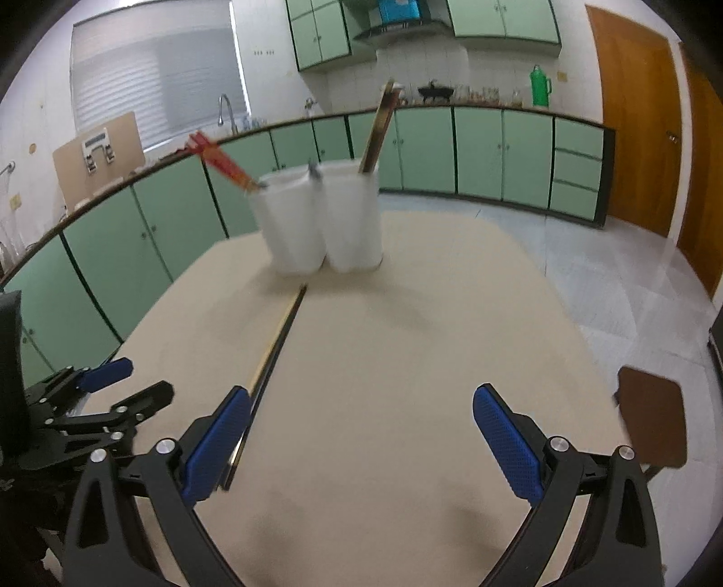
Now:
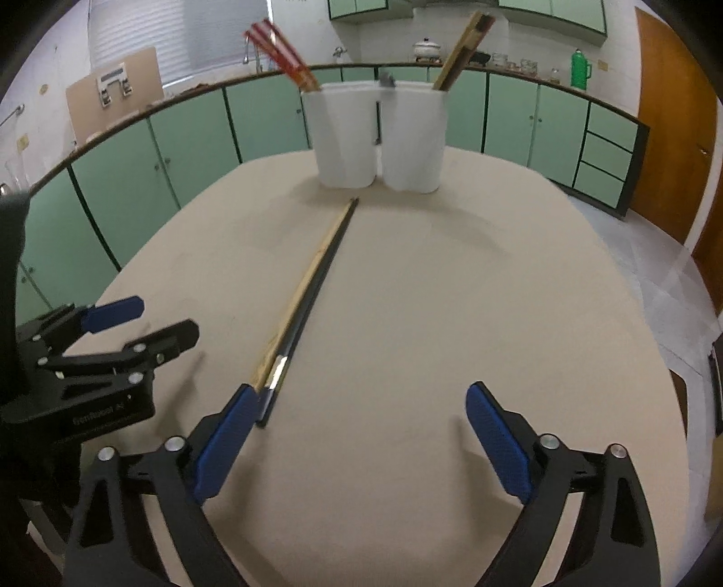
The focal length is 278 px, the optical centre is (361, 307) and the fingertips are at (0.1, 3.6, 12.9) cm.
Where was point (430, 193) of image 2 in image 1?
[373, 269]
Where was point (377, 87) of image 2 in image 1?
[307, 182]
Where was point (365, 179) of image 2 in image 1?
[314, 263]
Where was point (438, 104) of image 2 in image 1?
[365, 188]
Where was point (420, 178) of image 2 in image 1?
[361, 257]
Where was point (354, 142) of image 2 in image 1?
[296, 235]
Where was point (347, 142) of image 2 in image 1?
[290, 236]
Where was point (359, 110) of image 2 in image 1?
[295, 206]
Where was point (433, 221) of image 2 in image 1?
[371, 303]
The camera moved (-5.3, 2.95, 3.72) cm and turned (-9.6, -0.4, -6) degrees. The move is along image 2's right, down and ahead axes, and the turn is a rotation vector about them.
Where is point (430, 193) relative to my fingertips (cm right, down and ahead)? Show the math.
Same point in image 1: (373, 269)
Lens distortion: too large to triangulate
Depth by eye ≈ 28.4 cm
Right of the camera ≈ 7.7 cm
Down from the camera ≈ -12.7 cm
From the fingertips = (right, down, depth) - fingertips = (7.7, -12.7, 28.4) - (0.1, 3.6, 12.9) = (7.6, -16.3, 15.5) cm
Between the fingers? no
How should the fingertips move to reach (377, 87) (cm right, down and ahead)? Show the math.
Same point in image 1: (307, 182)
Lens distortion: too large to triangulate
Depth by eye ≈ 19.9 cm
Right of the camera ≈ 1.5 cm
Down from the camera ≈ -20.6 cm
From the fingertips = (right, down, depth) - fingertips = (1.5, -20.6, 19.9) - (0.1, 3.6, 12.9) = (1.4, -24.2, 7.0) cm
Between the fingers? no
